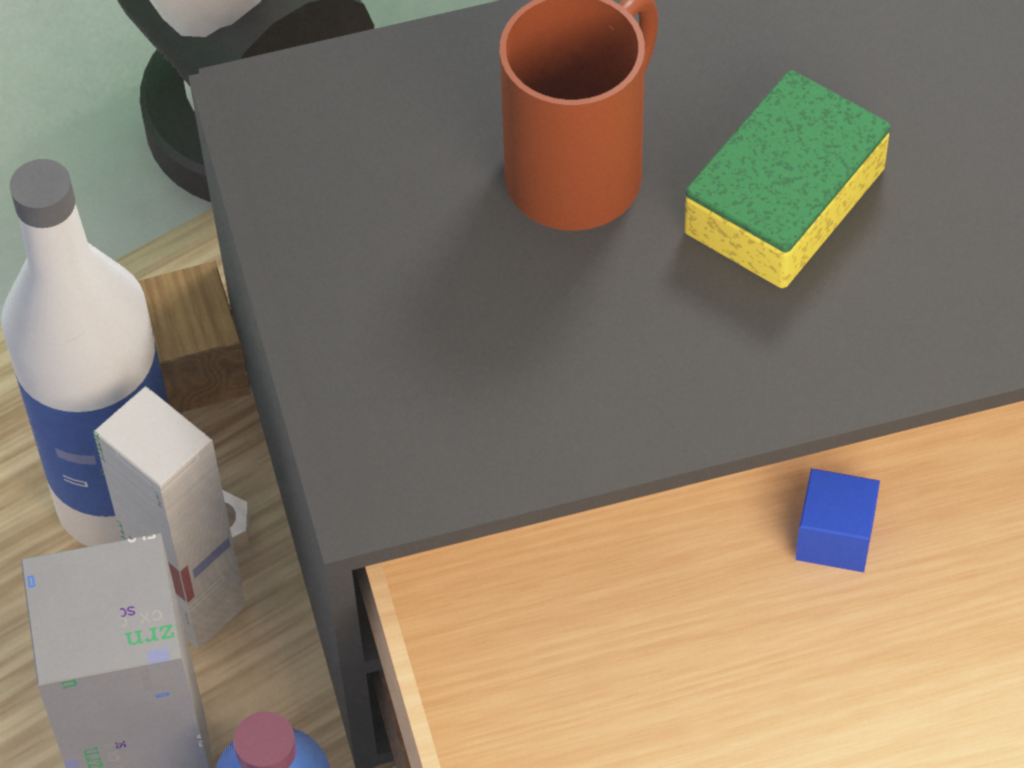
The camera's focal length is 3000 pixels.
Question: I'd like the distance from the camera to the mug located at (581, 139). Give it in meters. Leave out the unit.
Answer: 1.48

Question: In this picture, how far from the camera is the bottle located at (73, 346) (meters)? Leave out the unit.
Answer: 1.54

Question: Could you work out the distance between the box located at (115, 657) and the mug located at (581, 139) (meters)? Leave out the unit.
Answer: 0.34

